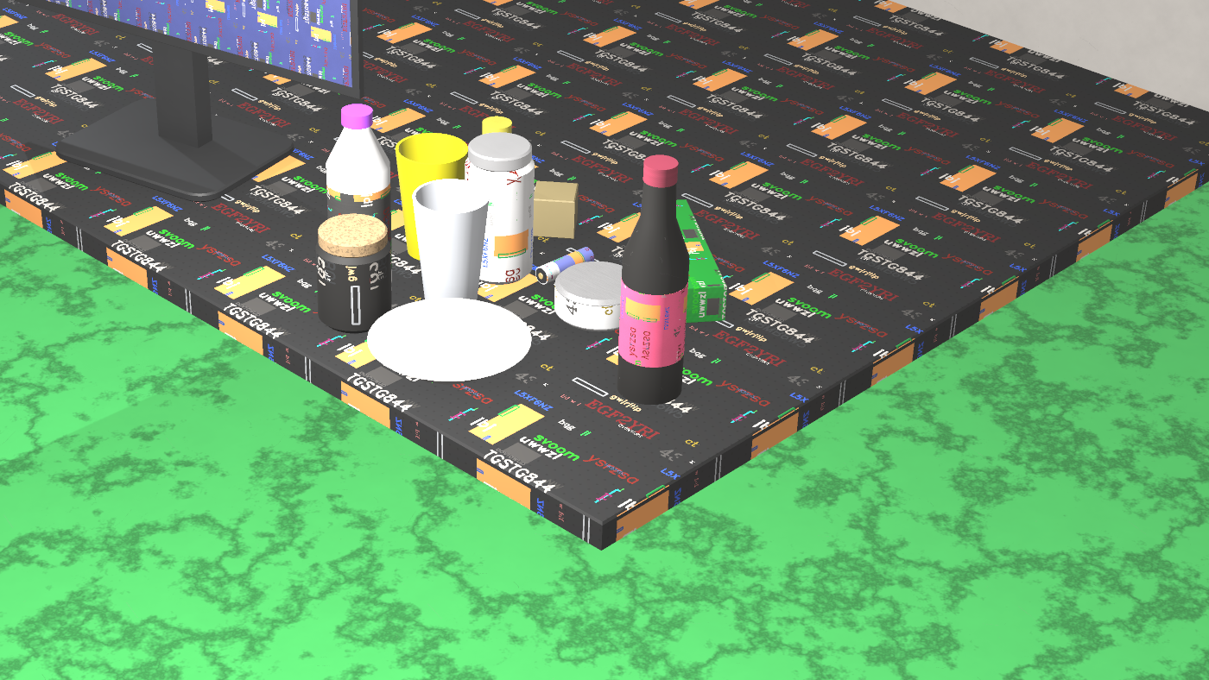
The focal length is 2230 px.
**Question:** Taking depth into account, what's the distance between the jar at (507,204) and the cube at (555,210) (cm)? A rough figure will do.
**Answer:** The Euclidean distance from the jar at (507,204) to the cube at (555,210) measures 13 centimetres.

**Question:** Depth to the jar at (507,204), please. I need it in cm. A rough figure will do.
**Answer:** The jar at (507,204) is at a depth of 217 centimetres.

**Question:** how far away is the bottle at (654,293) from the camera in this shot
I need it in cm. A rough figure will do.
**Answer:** The camera is separated from the bottle at (654,293) by 197 centimetres.

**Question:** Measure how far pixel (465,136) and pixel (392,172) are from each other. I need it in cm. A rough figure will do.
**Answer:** The distance of pixel (465,136) from pixel (392,172) is about 12 centimetres.

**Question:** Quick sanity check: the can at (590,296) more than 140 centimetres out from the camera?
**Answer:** yes

